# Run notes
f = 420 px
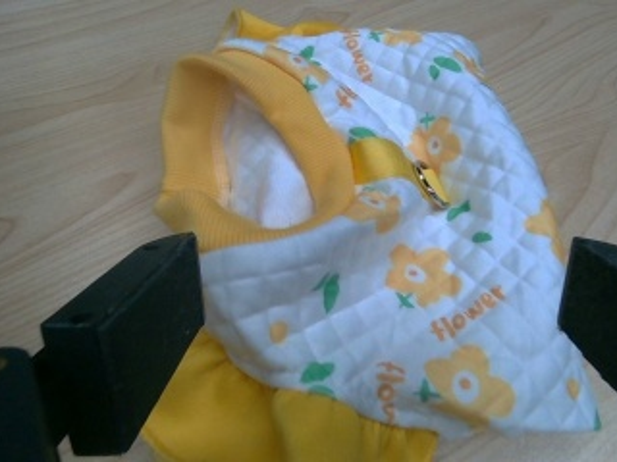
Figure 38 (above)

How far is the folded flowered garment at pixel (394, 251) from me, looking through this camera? 160mm.
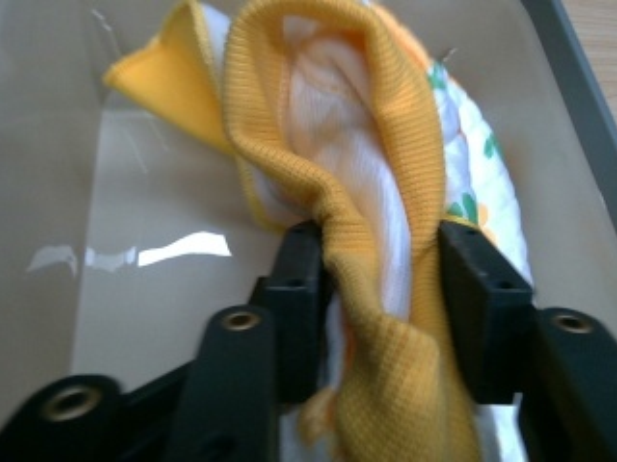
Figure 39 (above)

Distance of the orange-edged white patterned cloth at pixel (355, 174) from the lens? 103mm.
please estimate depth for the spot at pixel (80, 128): 176mm.
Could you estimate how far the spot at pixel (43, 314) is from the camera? 147mm.
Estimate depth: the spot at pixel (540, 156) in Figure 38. 219mm.
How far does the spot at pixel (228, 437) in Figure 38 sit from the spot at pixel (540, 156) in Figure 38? 204mm.
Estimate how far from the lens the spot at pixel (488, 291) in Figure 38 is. 145mm.
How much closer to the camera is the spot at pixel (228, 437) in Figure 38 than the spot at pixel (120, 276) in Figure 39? 46mm.
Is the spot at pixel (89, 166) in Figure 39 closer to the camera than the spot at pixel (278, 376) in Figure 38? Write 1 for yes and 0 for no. 0
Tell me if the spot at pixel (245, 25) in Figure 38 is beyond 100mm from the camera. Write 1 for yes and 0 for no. 1
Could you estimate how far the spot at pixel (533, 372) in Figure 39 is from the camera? 69mm.
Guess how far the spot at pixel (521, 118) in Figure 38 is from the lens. 233mm.
